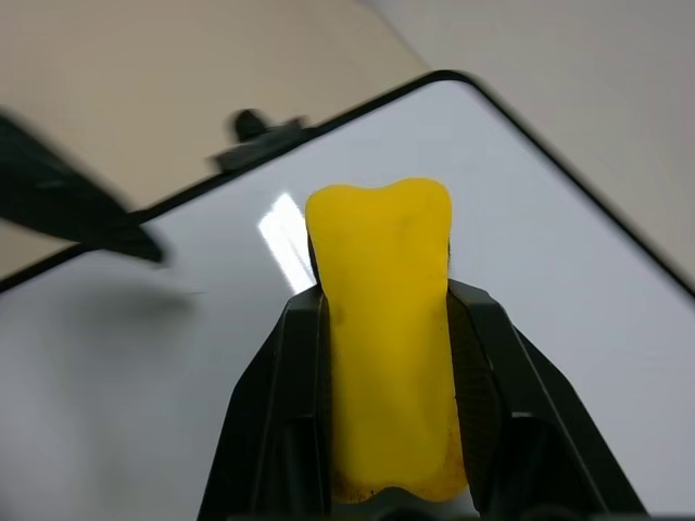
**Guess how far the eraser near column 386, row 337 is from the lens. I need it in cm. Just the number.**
8.8

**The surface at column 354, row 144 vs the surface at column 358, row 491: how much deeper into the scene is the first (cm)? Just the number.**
5.9

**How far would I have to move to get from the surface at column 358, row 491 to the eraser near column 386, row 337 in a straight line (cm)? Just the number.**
2.9

